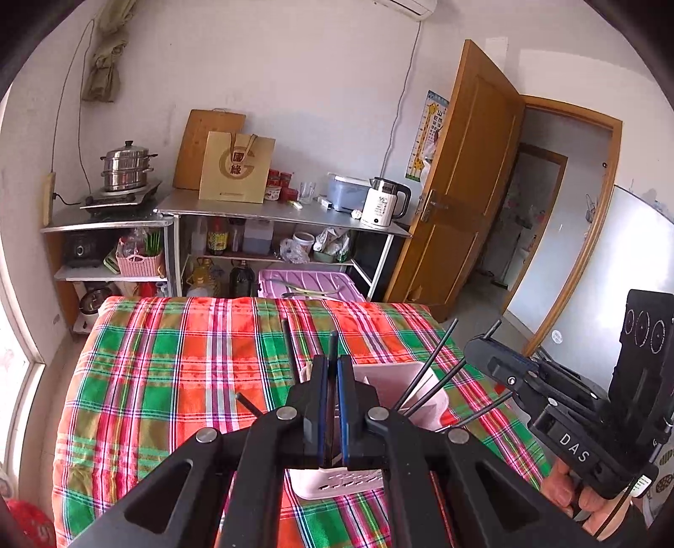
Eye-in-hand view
Tell me if the kettle located at (386, 202) is beyond 7.7 ft from the camera. Return a boolean. False
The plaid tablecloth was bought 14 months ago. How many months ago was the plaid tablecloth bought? The plaid tablecloth was bought 14 months ago.
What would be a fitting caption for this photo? Black grippers reach over a cloth-covered table in a simple kitchen.
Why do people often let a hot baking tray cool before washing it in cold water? A sudden change in temperature can make the tray warp.
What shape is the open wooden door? A tall rectangle
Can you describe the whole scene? A table with a bright plaid cloth stands in a plain, pale-walled room, with a light-coloured plastic basket on it and black gripper parts in front. Behind it, metal shelving holds a steamer pot, a cardboard bag, an electric kettle and assorted kitchen items. A wooden door stands open on the right, and a person's hand shows at the lower right.
